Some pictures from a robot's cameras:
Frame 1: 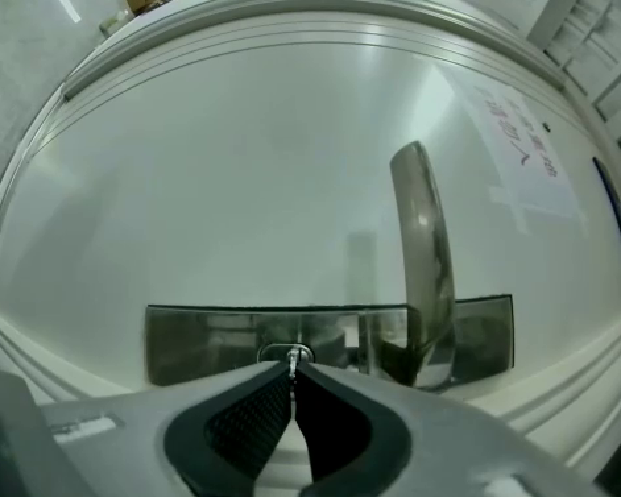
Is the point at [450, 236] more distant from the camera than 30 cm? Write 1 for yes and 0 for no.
0
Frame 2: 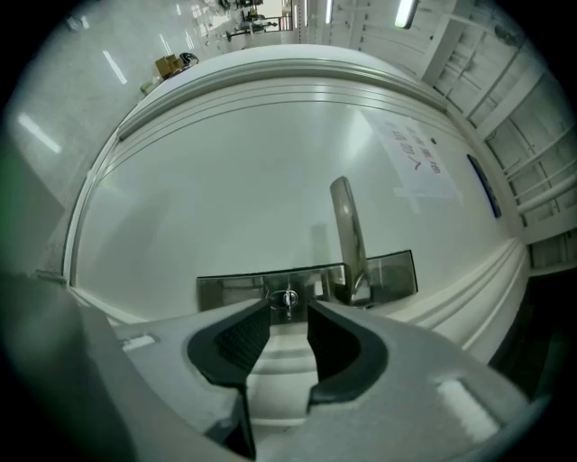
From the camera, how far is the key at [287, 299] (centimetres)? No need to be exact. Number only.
15
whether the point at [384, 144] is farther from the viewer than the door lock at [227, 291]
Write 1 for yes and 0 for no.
1
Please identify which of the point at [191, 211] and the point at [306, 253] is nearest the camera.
point at [306, 253]
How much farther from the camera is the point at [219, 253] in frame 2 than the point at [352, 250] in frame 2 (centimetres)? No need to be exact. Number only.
6
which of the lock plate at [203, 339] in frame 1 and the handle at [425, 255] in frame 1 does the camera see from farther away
lock plate
